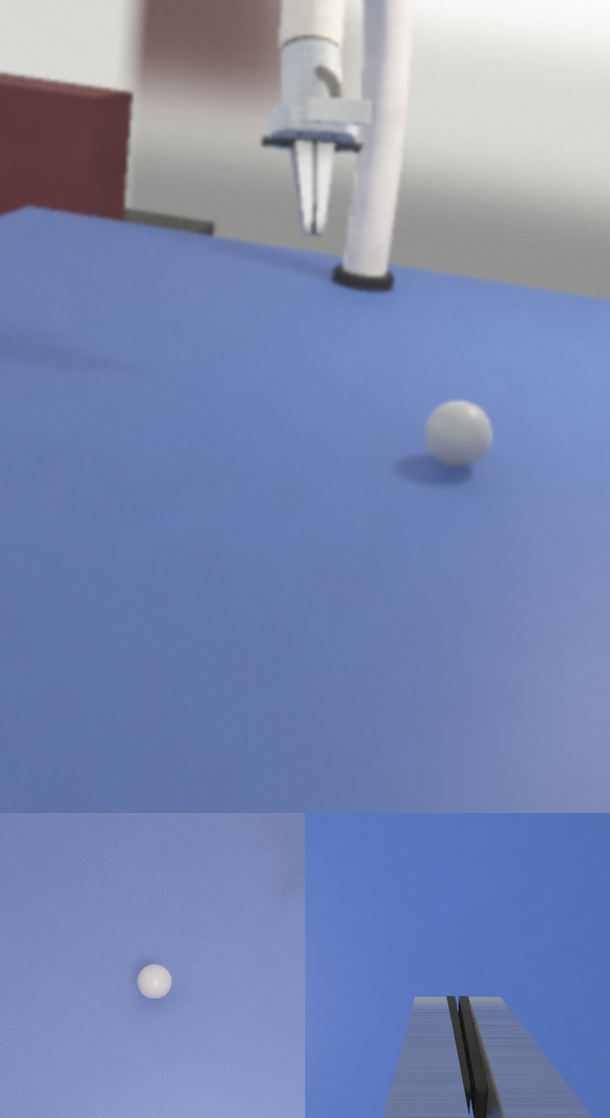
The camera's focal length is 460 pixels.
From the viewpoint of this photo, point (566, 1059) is 26 centimetres away.
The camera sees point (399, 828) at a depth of 26 centimetres.
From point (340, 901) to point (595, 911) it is 14 centimetres.
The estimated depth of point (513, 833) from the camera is 26 centimetres.
